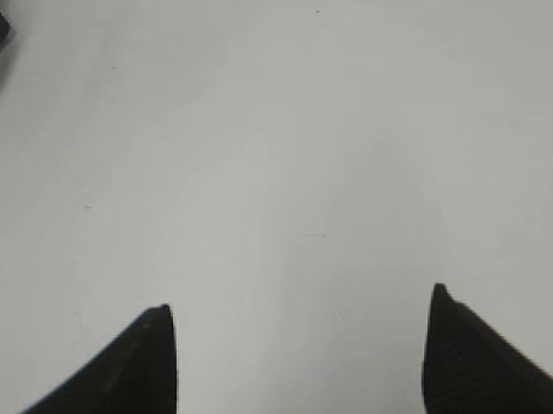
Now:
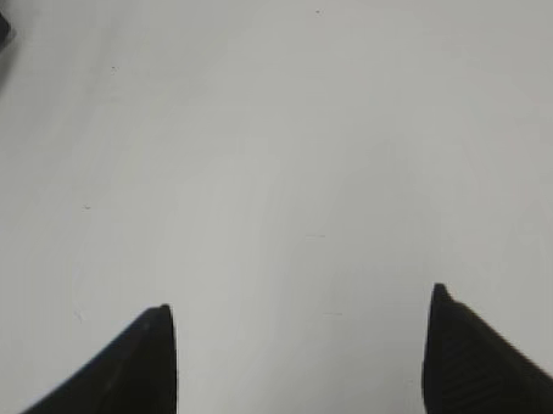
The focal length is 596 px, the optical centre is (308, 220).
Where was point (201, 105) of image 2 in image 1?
[201, 105]
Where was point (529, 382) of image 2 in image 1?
on the gripper
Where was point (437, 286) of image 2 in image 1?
[438, 286]
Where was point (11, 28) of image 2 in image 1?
[11, 28]
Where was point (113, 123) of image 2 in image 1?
[113, 123]
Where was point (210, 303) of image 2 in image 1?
[210, 303]
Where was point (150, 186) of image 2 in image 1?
[150, 186]
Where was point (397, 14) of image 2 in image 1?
[397, 13]
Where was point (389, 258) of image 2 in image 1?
[389, 258]
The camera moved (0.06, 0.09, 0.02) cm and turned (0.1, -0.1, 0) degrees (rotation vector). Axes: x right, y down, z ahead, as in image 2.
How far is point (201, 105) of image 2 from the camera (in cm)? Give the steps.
Match in image 1: (201, 105)
Lens distortion: small
Without the rotation = (201, 105) rotated by (-0.1, 0.1, 0) degrees = (202, 106)
Shift in x = 202 − 201 = 1 px, too small to triangulate
Estimated depth ≈ 45.6 cm
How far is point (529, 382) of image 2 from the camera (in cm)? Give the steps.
Match in image 1: it moves with the camera, so can't triangulate
Estimated depth ≈ 8.8 cm
